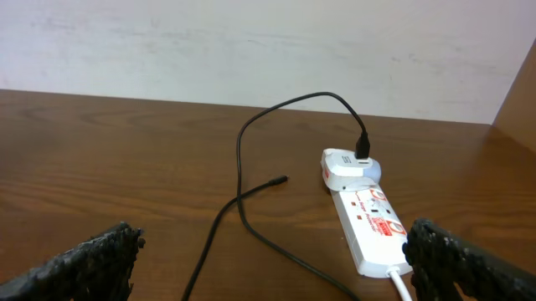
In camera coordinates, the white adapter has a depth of 28.8 centimetres.
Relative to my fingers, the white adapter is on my right.
